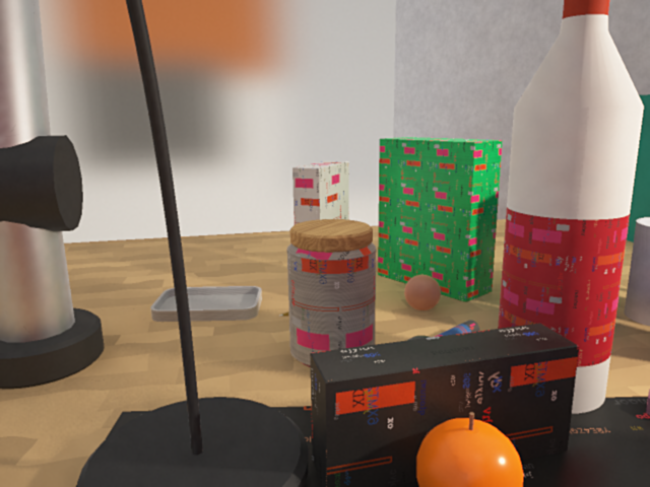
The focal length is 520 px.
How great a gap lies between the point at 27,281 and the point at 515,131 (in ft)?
1.408

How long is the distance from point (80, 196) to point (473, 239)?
0.440m

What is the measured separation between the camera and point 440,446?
0.290 metres

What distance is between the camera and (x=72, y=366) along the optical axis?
1.553 ft

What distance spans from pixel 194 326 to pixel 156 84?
0.375 metres

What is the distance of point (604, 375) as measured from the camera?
1.346 ft

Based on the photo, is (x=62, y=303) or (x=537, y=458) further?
(x=62, y=303)

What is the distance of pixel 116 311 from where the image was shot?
2.072 ft

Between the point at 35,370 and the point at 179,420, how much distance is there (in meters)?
0.170

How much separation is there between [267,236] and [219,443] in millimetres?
677

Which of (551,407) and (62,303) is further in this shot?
(62,303)

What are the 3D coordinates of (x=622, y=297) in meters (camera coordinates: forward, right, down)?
(0.655, 0.375, 0.069)

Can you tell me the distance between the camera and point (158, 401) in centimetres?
43.3

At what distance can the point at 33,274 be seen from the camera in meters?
0.458

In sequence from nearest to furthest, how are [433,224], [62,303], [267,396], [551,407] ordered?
1. [551,407]
2. [267,396]
3. [62,303]
4. [433,224]

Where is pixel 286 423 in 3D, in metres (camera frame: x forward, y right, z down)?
(0.367, -0.027, 0.128)

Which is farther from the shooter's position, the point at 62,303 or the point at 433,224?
the point at 433,224

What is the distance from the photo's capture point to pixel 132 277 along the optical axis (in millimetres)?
765

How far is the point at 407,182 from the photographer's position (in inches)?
26.95

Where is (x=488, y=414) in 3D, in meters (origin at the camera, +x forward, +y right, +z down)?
(0.335, 0.105, 0.111)

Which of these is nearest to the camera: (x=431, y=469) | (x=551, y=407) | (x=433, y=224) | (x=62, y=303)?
(x=431, y=469)

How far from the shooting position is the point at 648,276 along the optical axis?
56.1 cm

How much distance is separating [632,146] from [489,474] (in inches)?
9.71
